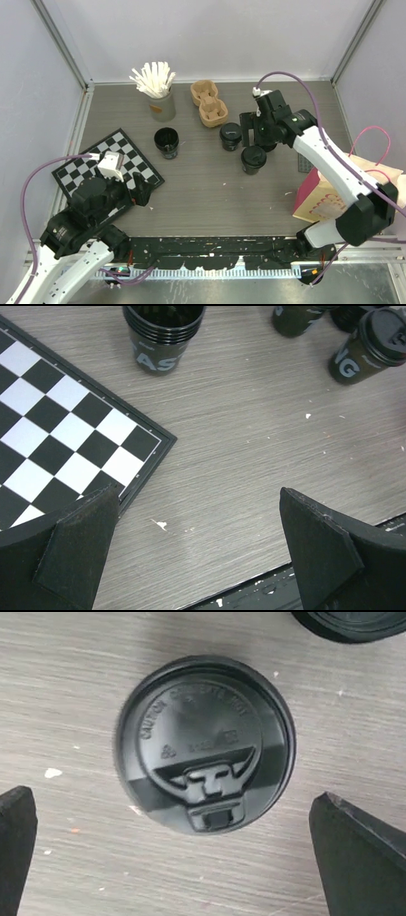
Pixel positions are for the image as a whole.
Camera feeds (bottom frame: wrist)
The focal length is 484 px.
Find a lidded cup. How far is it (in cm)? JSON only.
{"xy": [205, 758], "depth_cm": 23.0}
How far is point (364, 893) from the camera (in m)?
0.106
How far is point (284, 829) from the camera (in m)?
0.343
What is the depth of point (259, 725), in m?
0.224
